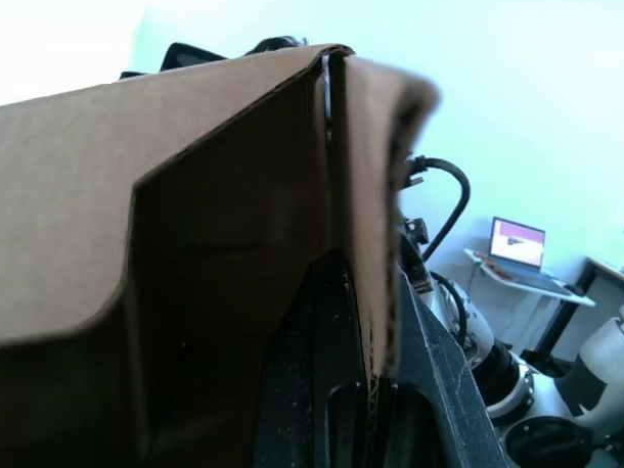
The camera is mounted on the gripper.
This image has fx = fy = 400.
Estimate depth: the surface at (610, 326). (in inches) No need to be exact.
13 in
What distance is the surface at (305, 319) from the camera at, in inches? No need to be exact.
3 in
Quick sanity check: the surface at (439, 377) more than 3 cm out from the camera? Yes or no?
yes
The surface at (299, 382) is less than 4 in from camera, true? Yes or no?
yes
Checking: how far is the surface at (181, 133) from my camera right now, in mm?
62 mm
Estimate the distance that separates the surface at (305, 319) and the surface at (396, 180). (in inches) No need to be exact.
1 in
